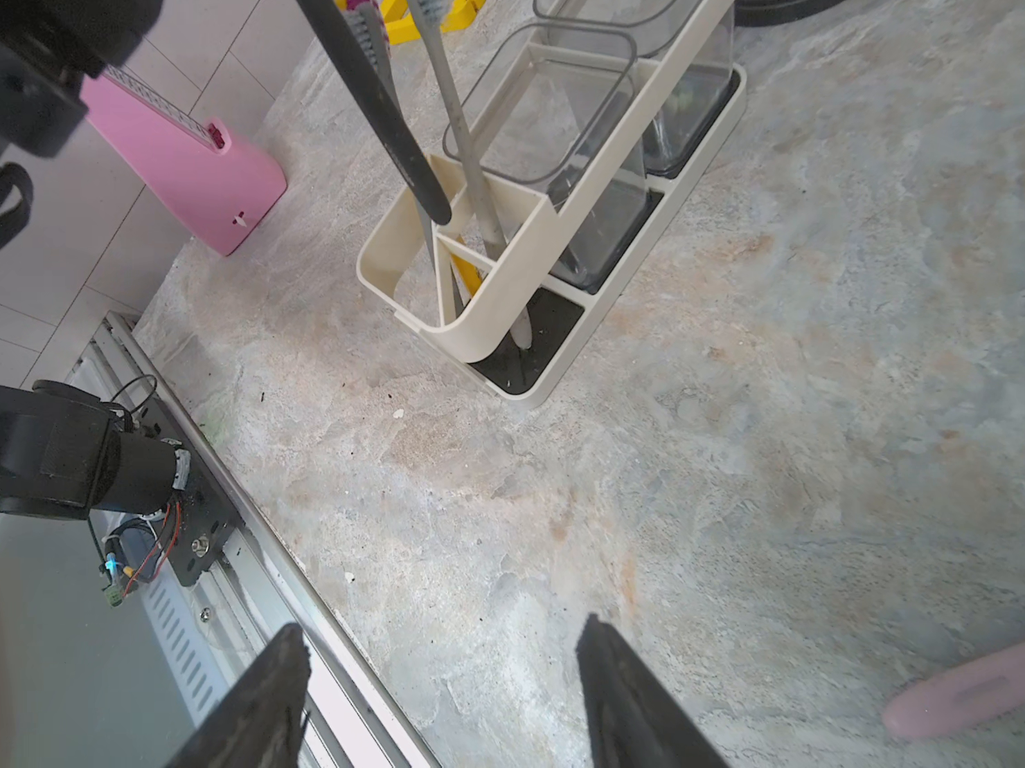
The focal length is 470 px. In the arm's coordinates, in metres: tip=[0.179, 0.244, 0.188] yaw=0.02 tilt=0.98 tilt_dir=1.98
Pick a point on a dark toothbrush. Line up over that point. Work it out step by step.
Dark toothbrush: at (372, 102)
Where the gripper would land: (617, 618)
Offset right in the image ≈ -0.028 m
Offset up in the image ≈ 0.160 m
Image right, in the arm's axes = (cos(yaw), sin(yaw)) = (cos(0.02), sin(0.02)) = (1.000, 0.020)
Image up, in the arm's axes = (-sin(yaw), cos(yaw)) = (-0.020, 1.000)
Move = offset right × image right + offset up × image up = -0.028 × (1.000, 0.020) + 0.160 × (-0.020, 1.000) = (-0.031, 0.159) m
New position = tip + move = (0.179, 0.244) + (-0.031, 0.159) = (0.148, 0.403) m
Length of the move = √((-0.031)² + 0.159²) = 0.162 m
Lined up before moving (within 0.02 m)? 0.162 ≥ 0.02, so no
